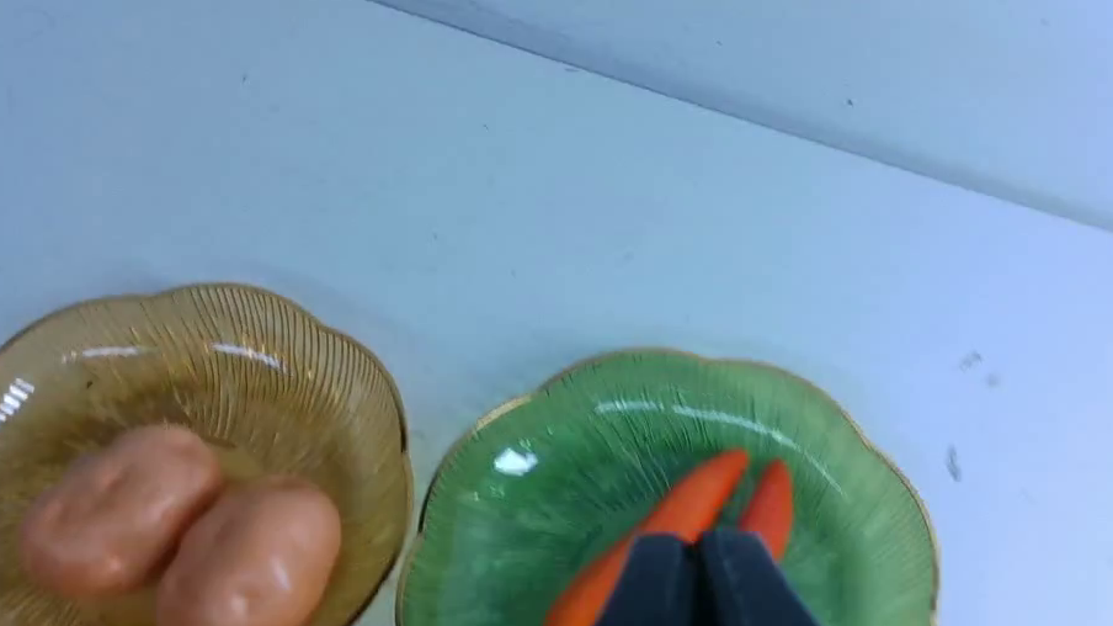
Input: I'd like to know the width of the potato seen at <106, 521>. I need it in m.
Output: 0.063
